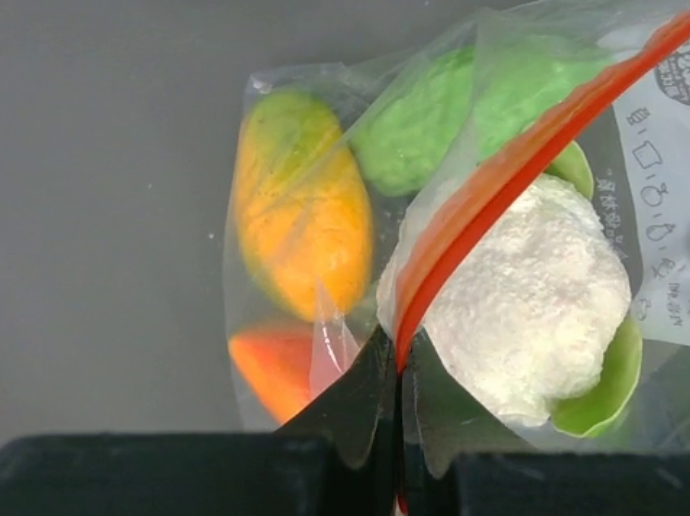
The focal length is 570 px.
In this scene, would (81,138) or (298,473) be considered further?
(81,138)

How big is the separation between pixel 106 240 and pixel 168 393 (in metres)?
0.09

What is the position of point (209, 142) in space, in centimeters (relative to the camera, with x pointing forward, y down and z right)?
(32.3, -6.4, -7.5)

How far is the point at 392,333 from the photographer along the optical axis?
126mm

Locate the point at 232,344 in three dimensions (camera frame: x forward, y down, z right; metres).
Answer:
(0.312, 0.047, -0.061)

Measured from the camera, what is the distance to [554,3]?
29.0 centimetres

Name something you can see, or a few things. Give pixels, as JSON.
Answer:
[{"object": "zip-top bag", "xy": [679, 229]}]

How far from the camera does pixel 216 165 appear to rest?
0.32 metres

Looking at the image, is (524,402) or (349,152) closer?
(524,402)

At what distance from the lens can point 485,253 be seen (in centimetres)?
21.4

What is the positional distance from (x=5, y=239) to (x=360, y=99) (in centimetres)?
22.1

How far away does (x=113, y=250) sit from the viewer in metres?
0.33

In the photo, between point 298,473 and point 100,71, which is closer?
point 298,473

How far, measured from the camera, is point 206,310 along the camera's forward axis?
0.33 metres

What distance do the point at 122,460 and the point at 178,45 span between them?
0.33 m

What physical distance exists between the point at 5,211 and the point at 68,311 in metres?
0.07

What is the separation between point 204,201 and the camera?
324 mm

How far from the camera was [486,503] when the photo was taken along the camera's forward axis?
0.104 feet
